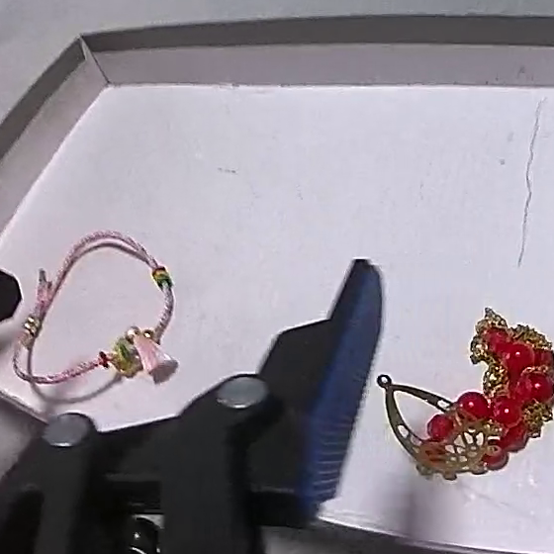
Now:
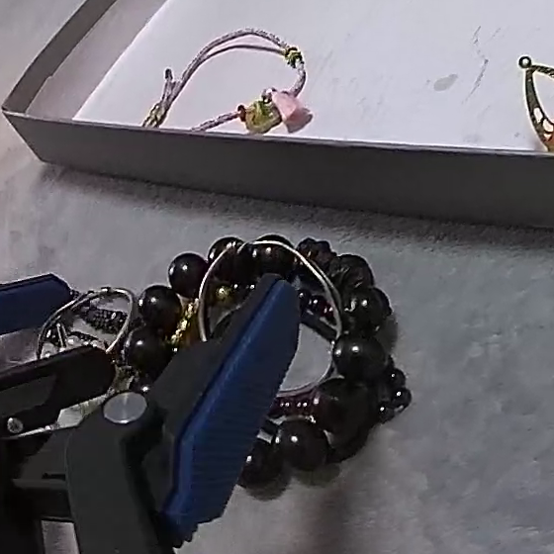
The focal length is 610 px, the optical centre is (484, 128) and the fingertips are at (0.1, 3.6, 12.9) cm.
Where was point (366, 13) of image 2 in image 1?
[240, 220]
